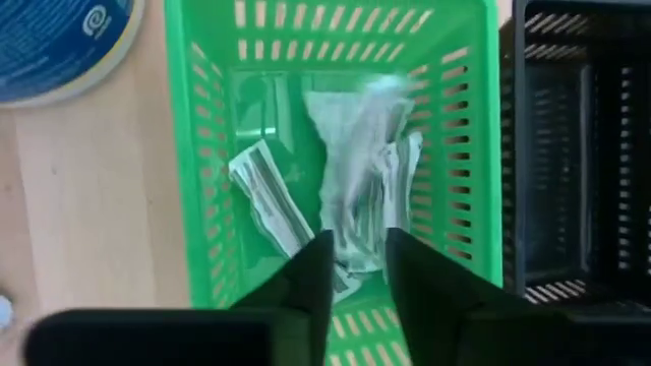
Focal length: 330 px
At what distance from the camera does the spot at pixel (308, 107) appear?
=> 6.3 inches
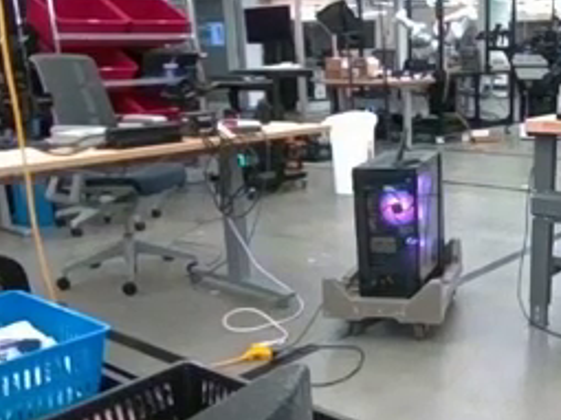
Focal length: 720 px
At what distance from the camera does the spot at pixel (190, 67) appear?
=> 164.2 inches
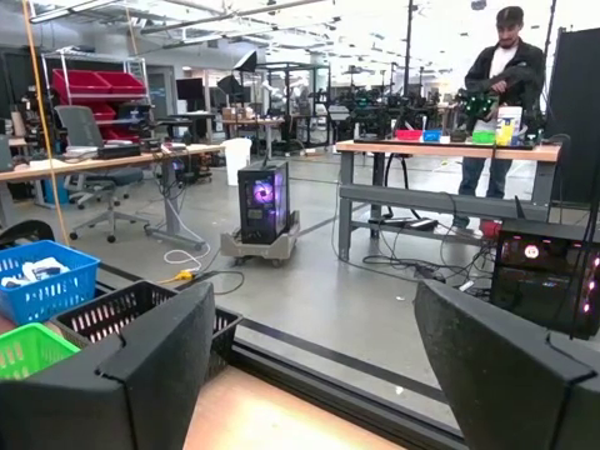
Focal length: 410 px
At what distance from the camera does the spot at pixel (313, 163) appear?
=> 193.7 inches
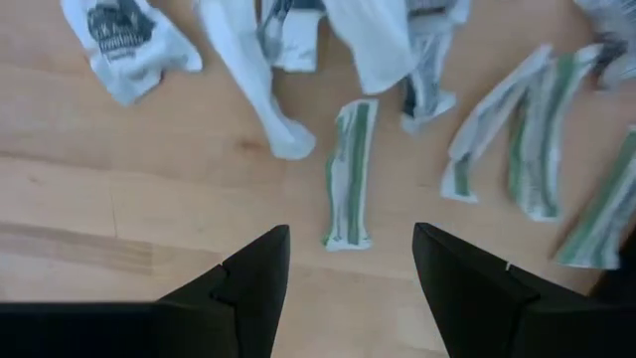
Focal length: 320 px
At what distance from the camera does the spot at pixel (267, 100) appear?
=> 5.7 inches
